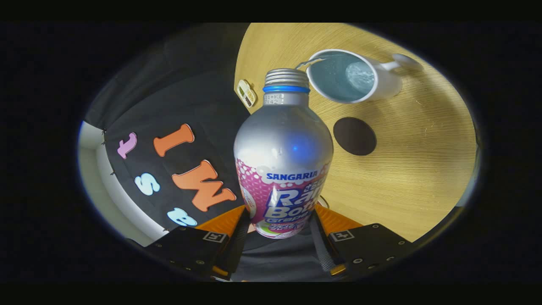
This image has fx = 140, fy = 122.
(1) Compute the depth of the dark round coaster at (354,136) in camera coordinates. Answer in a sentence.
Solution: Along the camera's viewing axis, the dark round coaster at (354,136) is 0.242 metres out.
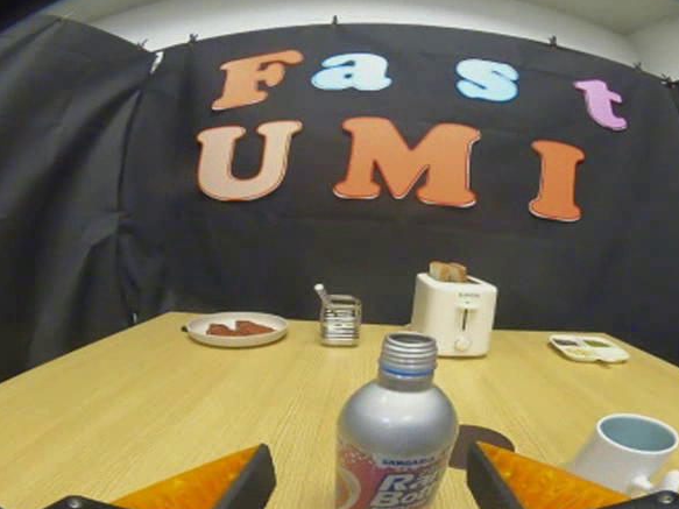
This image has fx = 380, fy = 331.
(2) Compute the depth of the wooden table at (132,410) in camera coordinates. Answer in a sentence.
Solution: Along the camera's viewing axis, the wooden table at (132,410) is 0.274 metres out.
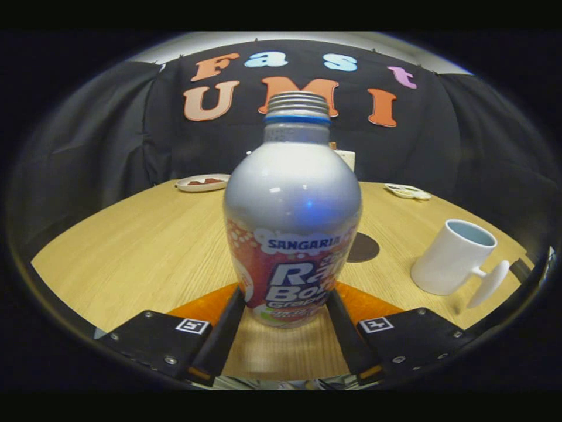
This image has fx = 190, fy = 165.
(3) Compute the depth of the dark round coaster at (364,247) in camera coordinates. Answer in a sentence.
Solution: Along the camera's viewing axis, the dark round coaster at (364,247) is 0.209 metres out.
